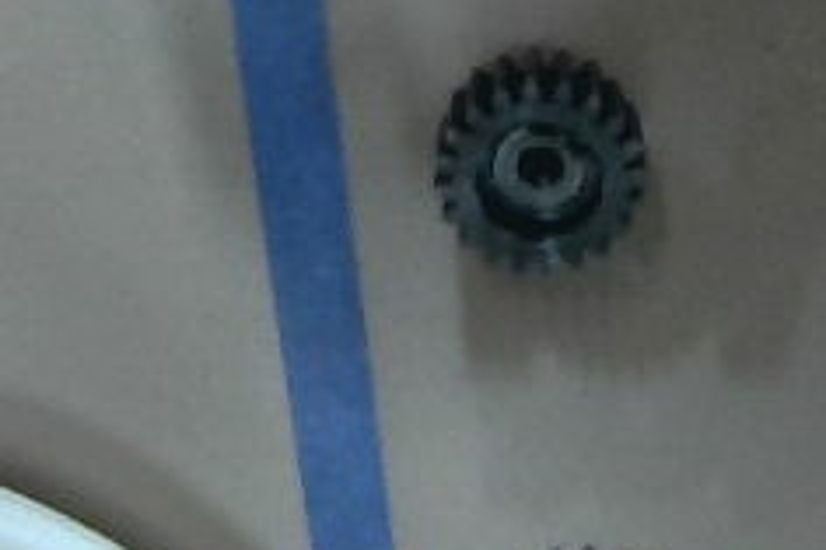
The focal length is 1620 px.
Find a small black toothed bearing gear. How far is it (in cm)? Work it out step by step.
Position in the image: (537, 155)
Edge pixels: (540, 50), (540, 267)
Size in pixels = 267 − 50 = 217 px
Physical size ≈ 2.2 cm
Depth = focal length × physical size ÷ size in pixels = 1620 × 2.2 ÷ 217 = 16.4 cm
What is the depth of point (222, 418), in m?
0.19
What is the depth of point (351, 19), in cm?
17.1
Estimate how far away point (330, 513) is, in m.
0.19
